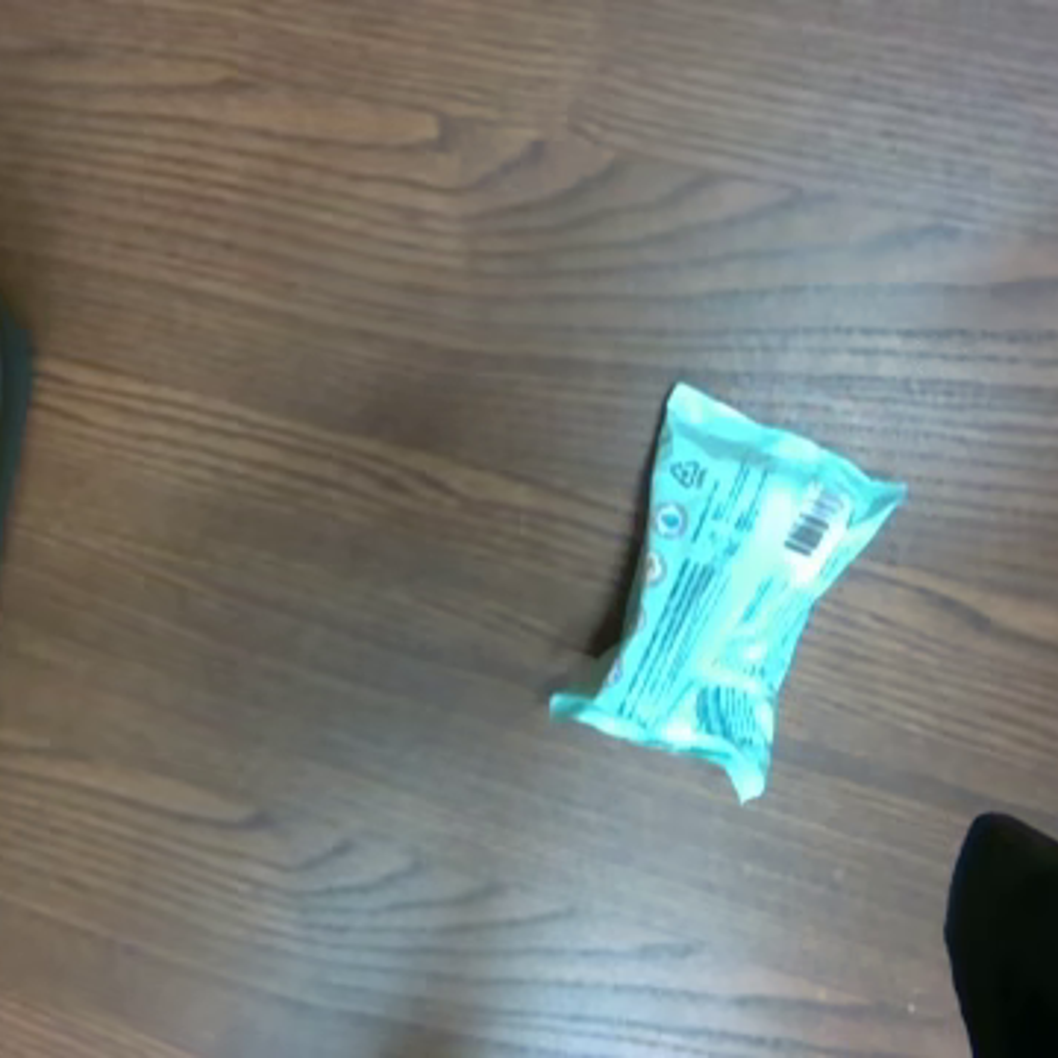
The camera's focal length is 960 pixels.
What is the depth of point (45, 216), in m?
0.388
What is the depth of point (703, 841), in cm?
36.9
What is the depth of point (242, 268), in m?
0.376
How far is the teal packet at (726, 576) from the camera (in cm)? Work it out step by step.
Physical size: about 12.1 cm
Opposite edges: (648, 744), (792, 435)
Apparent size = sqrt((792 - 648)^2 + (744 - 435)^2) = 341 px
Depth = focal length * physical size / apparent size = 960 * 12.1 / 341 = 34.1 cm
